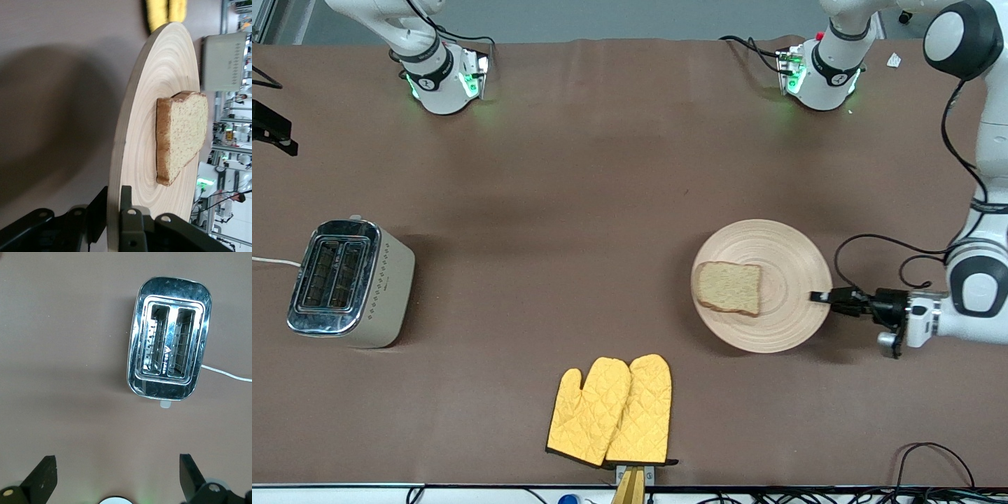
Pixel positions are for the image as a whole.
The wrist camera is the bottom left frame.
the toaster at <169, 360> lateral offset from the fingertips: right: 91 millimeters
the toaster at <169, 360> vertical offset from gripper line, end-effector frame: up: 73 millimeters
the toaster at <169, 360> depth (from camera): 434 millimeters
